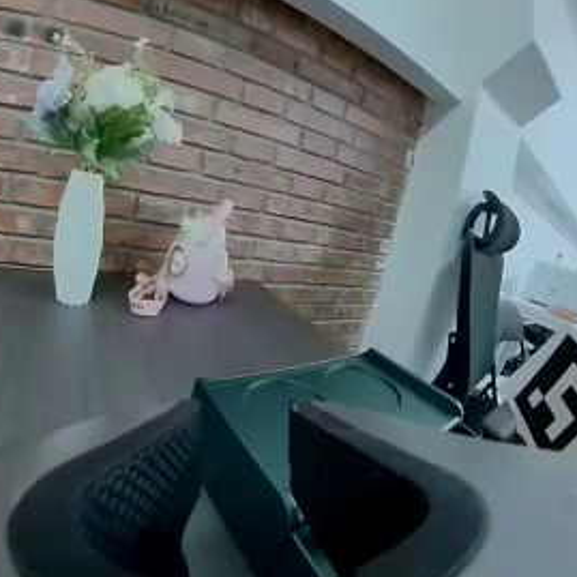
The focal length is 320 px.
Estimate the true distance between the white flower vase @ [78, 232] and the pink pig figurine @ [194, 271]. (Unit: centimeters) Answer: roughly 20.7 centimetres
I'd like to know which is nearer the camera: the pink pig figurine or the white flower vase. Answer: The white flower vase is closer.
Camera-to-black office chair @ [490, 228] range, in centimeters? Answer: Estimated at 85.7 centimetres.
